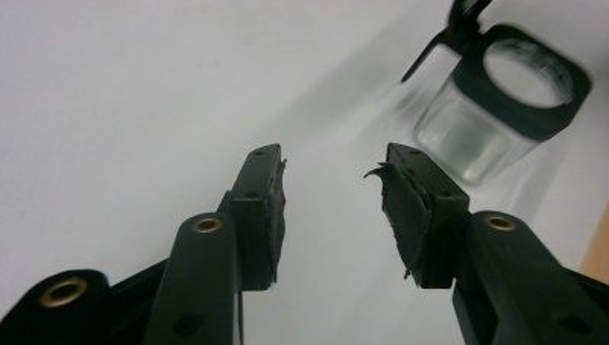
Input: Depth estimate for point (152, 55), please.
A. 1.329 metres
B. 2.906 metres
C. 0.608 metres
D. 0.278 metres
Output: D
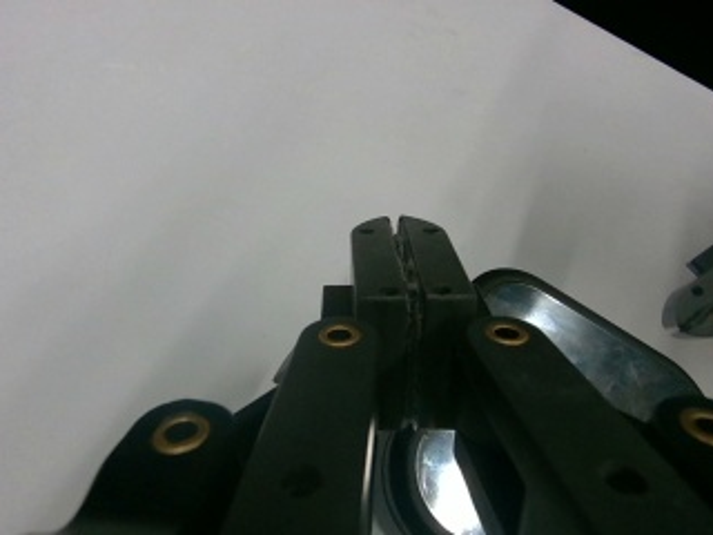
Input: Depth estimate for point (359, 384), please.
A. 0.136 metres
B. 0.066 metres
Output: B
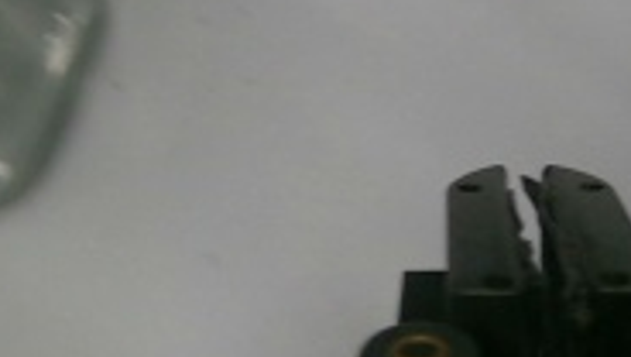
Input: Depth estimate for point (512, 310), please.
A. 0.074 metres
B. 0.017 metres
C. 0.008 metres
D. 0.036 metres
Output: A
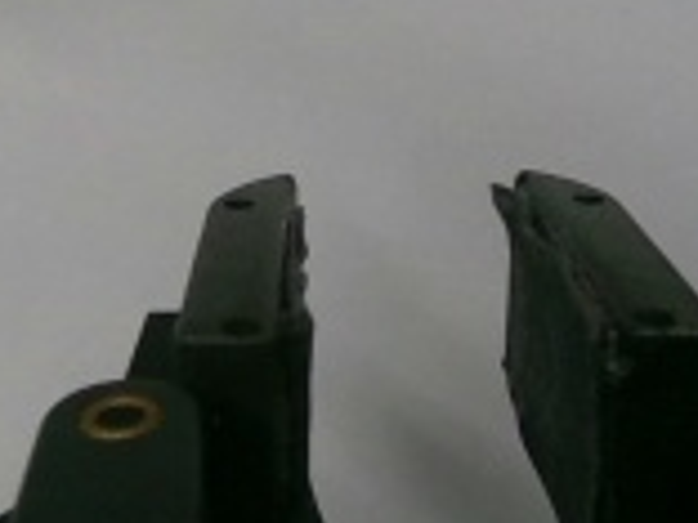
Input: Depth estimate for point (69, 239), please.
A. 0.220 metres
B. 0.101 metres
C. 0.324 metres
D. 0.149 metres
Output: D
